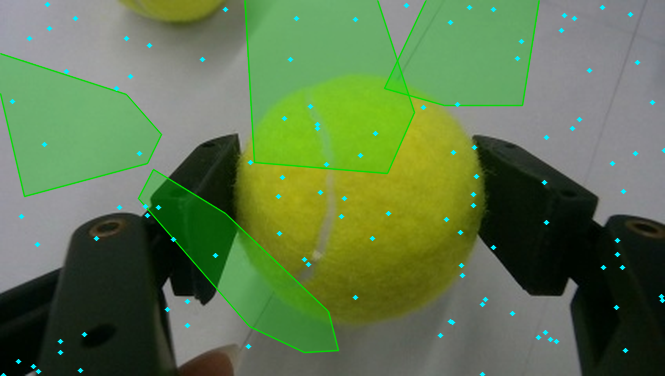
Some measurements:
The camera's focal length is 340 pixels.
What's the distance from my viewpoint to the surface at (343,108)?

8.4 cm

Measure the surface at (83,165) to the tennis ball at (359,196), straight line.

12.9 cm

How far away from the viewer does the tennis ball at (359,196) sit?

7.7 cm

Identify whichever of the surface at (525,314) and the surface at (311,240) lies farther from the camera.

the surface at (525,314)

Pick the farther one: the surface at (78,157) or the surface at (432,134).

the surface at (78,157)

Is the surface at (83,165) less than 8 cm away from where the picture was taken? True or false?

false

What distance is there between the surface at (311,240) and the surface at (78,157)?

12.4 cm

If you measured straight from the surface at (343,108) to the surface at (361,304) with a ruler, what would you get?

4.8 cm

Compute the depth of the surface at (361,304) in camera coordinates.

8.2 cm

